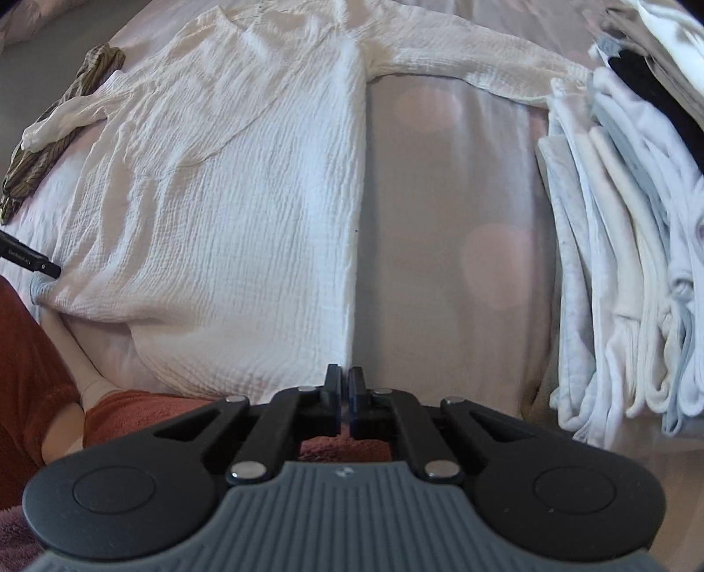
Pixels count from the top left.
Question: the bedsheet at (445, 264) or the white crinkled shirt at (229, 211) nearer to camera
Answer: bedsheet

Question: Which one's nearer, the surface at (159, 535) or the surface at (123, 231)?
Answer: surface at (159, 535)

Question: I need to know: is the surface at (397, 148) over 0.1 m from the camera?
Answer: Yes

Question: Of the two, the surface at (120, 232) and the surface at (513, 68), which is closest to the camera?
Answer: surface at (513, 68)

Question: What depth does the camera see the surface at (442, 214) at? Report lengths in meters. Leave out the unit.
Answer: 0.249

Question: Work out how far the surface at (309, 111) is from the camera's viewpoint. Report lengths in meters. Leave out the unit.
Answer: 0.300

